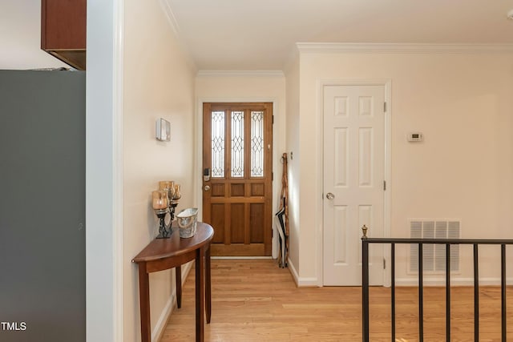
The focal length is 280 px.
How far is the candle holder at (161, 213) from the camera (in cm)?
185.1
